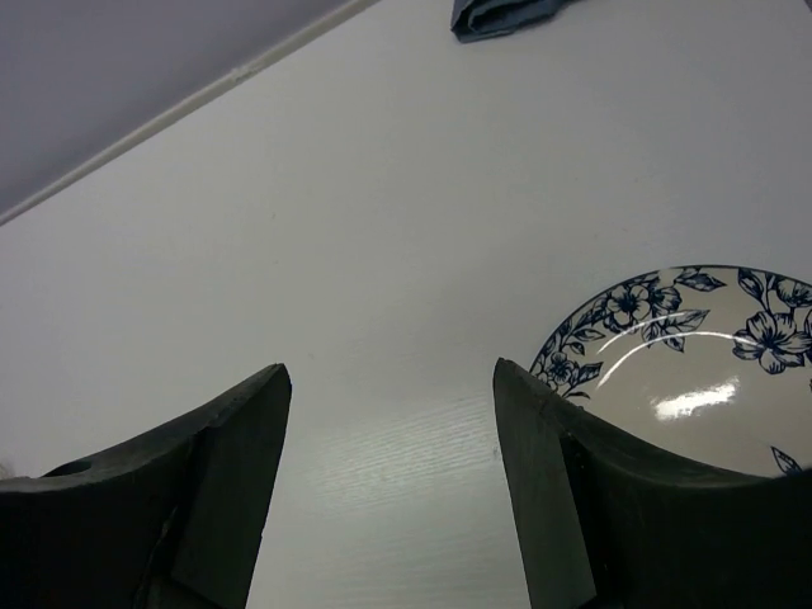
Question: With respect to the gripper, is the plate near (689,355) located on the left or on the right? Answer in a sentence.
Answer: To center on the plate, the arm must translate right.

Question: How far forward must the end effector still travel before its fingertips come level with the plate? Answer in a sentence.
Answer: The approach depth from the fingertips to the plate is about 92 millimetres.

